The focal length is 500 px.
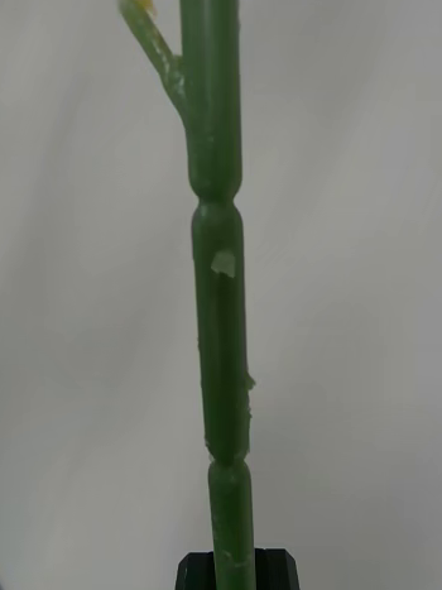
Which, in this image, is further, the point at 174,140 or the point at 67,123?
the point at 67,123

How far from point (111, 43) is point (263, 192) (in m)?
0.214

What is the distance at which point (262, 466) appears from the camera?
26.9cm

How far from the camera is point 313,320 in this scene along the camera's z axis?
265 millimetres

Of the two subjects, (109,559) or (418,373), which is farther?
(109,559)

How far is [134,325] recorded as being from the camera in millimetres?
345

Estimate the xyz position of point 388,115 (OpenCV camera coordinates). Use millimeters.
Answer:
(86, -92, 258)

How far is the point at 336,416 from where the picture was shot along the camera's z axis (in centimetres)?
24.9

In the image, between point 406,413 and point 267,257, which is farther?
point 267,257

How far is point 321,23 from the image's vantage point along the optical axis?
29.2 centimetres

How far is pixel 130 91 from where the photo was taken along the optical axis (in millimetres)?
386

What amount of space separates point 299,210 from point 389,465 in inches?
5.60

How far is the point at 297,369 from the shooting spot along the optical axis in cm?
26.6

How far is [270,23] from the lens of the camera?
31.4cm

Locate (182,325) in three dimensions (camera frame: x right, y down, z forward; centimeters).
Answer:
(-2.5, 2.0, 31.9)

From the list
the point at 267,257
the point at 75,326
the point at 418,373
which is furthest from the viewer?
the point at 75,326

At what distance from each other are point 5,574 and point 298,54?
1.446 ft

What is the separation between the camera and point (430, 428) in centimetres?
22.2

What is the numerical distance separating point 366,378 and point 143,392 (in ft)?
0.506

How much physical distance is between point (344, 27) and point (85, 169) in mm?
222

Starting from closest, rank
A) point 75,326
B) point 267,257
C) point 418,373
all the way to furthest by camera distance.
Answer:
point 418,373, point 267,257, point 75,326

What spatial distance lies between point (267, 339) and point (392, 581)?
134 millimetres

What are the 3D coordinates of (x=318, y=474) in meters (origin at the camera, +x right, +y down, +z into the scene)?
(0.050, 0.092, 0.249)
